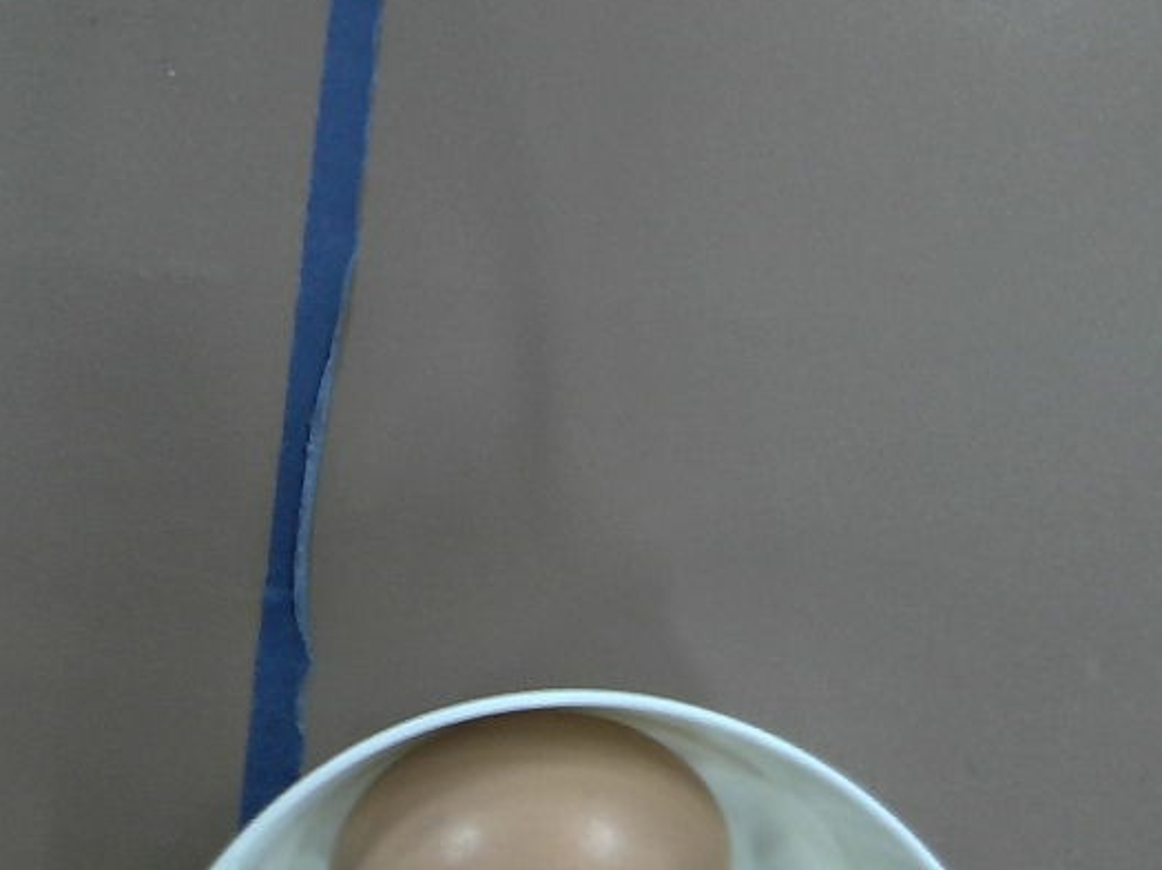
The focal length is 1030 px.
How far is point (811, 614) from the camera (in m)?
0.183
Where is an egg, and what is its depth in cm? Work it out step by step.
Pixel: (538, 806)
Opposite edges: (353, 808), (718, 808)
Apparent size = 718 − 353 = 365 px
Actual size ≈ 5.8 cm
Distance from the camera = focal length × actual size ÷ apparent size = 1030 × 5.8 ÷ 365 = 16.4 cm
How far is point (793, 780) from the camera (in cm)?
16.5
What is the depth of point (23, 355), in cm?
18.9
